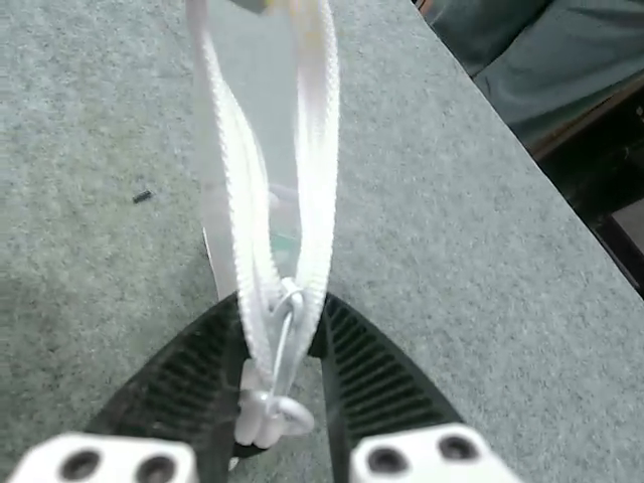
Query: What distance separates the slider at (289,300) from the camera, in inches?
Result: 4.8 in
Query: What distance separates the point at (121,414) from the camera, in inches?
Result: 3.3 in
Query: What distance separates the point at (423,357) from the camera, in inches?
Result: 13.3 in
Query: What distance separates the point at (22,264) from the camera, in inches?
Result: 10.4 in
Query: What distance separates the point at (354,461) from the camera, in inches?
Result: 3.0 in
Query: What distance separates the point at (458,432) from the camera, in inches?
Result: 3.2 in
